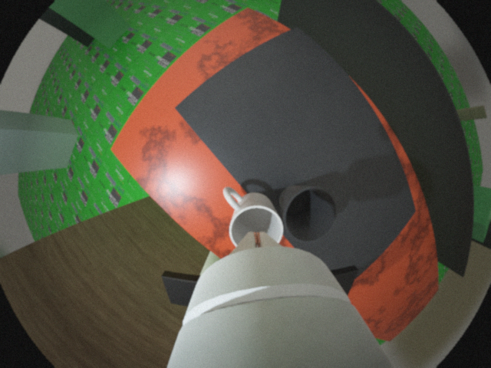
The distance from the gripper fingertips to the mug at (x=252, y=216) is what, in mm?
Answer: 181 millimetres
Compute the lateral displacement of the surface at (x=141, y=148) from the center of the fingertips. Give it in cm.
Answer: 24.5 centimetres left
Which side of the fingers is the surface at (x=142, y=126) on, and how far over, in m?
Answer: 0.245 metres left
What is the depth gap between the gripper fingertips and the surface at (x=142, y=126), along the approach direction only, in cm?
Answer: 19.1 centimetres
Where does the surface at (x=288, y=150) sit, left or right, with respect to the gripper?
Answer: Right
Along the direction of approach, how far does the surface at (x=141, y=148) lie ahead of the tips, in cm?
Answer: 19.0 centimetres
